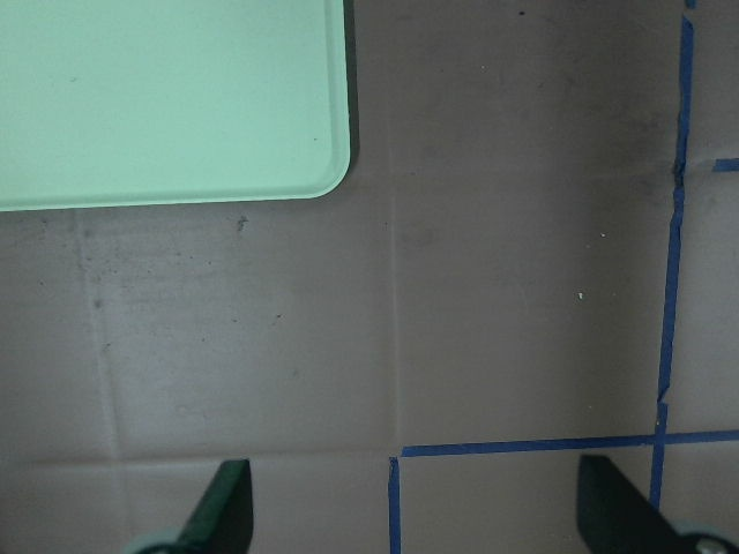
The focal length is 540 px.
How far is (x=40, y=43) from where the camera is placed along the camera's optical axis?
399 millimetres

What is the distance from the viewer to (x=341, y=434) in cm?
47.4

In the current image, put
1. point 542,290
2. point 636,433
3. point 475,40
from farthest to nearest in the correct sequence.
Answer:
1. point 636,433
2. point 542,290
3. point 475,40

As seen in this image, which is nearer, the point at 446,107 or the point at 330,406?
the point at 446,107

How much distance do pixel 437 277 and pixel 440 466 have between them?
17.5 centimetres

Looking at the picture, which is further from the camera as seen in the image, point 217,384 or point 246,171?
point 217,384

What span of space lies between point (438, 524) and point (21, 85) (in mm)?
506

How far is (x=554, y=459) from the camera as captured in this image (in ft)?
1.59

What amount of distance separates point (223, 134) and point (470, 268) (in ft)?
0.74

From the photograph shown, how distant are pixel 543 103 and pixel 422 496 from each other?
355mm

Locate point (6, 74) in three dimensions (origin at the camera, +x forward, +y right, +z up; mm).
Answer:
(402, -276, 155)

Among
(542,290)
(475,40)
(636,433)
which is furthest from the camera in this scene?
(636,433)

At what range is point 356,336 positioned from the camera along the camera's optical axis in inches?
17.93

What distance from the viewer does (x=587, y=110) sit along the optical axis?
42.2 cm

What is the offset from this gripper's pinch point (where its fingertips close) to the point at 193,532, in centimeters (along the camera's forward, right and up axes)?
(-4.9, -4.9, 0.5)

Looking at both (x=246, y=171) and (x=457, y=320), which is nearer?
(x=246, y=171)

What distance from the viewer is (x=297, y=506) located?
487 mm

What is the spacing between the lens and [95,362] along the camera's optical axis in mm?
453

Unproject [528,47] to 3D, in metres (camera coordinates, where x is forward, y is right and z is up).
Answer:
(0.411, 0.121, 0.178)

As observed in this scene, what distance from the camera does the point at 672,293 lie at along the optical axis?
455 millimetres

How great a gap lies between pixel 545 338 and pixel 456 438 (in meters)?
0.12

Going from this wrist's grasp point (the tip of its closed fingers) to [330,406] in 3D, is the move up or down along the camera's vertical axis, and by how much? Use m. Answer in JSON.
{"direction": "down", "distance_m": 0.054}

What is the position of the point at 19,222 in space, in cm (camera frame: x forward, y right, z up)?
(42.7, -28.2, 4.5)

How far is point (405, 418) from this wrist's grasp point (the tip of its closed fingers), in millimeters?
319

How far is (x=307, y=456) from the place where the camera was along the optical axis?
477mm

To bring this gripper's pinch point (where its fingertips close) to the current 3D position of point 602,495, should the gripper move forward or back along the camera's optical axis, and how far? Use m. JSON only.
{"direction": "back", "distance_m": 0.031}

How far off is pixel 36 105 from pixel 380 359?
0.34 metres
